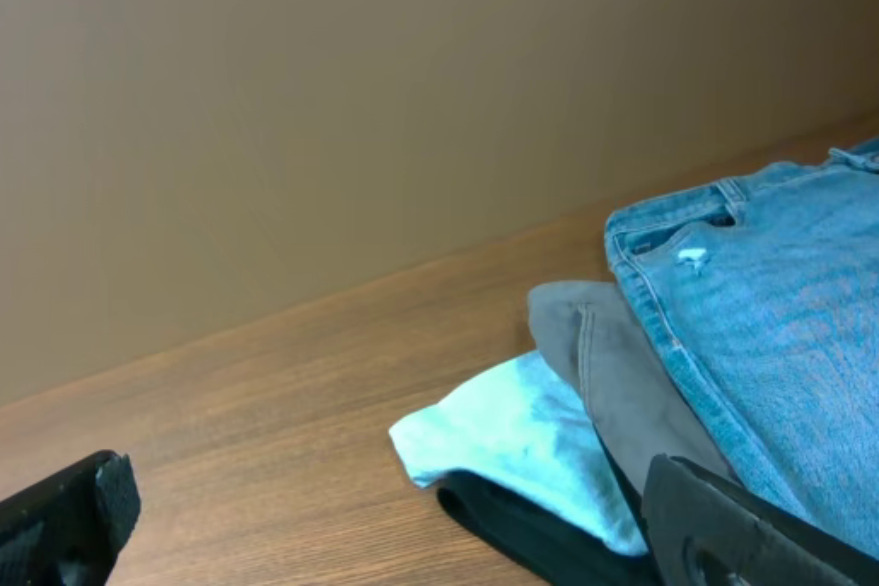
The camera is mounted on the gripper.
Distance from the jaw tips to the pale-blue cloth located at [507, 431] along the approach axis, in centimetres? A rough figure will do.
Around 20 cm forward.

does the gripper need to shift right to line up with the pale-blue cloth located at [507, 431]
Yes.

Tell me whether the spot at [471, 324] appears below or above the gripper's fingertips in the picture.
The spot at [471, 324] appears above the gripper's fingertips in the picture.

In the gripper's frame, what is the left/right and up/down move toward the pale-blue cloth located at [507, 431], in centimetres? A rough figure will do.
The gripper should go 7 cm right and 16 cm down.

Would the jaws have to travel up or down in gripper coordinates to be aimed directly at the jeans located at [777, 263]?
To aim directly at the jeans located at [777, 263], the end effector must shift, in its own frame, down.

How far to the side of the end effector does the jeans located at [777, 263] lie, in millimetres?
For the jeans located at [777, 263]: 231 mm right.

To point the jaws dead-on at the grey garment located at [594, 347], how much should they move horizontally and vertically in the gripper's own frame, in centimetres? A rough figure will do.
In the end effector's frame, pointing the fingers straight at the grey garment located at [594, 347] calls for a shift of 11 cm right and 9 cm down.

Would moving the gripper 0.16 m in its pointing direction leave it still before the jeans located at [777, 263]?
Yes.

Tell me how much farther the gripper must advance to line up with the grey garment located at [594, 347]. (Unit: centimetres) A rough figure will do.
20 cm or so.

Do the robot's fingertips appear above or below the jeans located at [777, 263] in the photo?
The robot's fingertips appear below the jeans located at [777, 263] in the photo.

